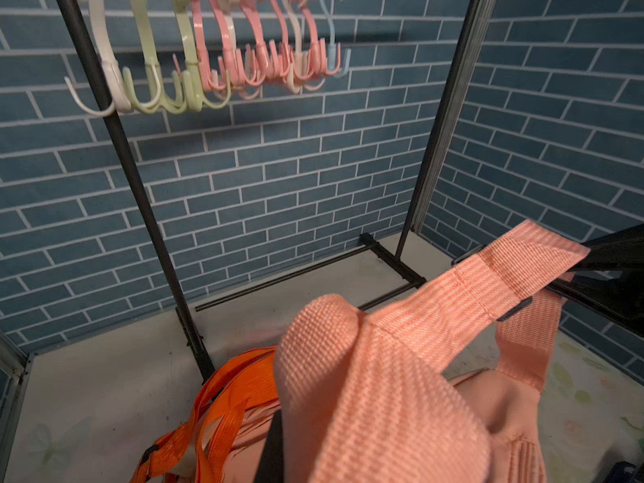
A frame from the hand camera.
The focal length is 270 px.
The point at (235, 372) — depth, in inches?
Somewhere near 16.4 in.
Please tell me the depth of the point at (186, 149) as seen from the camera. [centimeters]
I'd estimate 51.0 cm.
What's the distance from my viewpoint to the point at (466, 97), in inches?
It's about 33.6 in away.
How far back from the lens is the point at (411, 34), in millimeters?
700 mm.
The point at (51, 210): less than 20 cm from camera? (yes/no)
no
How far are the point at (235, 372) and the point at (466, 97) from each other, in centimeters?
roughly 90.8 cm
